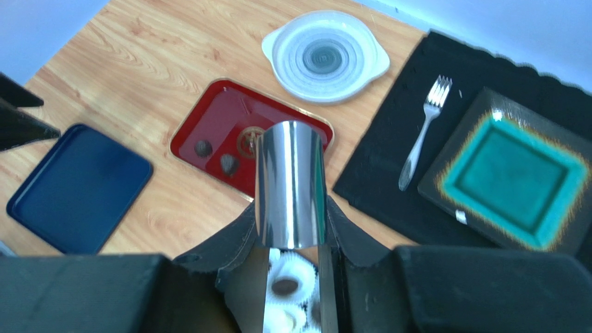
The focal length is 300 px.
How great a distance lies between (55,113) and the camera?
547mm

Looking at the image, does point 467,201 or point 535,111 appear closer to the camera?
point 467,201

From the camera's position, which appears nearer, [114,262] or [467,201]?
[114,262]

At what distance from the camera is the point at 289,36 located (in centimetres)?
54.7

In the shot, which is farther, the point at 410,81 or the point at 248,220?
the point at 410,81

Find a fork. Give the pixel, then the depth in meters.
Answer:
[420,135], 0.471 meters

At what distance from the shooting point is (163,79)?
1.815 feet

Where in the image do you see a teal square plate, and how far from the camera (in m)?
[514, 169], 0.438 m

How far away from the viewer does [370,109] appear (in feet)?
1.65

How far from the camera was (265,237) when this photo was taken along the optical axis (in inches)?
4.31

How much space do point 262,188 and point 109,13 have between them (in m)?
0.70

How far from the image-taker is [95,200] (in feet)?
1.60

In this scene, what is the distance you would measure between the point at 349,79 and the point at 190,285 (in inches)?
20.06

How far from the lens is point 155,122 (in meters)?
0.53

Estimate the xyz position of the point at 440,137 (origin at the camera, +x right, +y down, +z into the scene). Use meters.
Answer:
(0.234, -0.044, 0.469)

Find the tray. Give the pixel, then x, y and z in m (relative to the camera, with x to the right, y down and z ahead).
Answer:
(215,114), at (-0.133, -0.088, 0.518)

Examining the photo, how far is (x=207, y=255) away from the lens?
73 mm

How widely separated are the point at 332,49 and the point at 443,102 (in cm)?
21.0

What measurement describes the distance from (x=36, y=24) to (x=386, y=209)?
2.417ft

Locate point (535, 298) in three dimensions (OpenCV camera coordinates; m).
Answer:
(0.025, 0.014, 0.030)

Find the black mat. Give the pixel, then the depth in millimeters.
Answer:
(389, 167), 460 millimeters
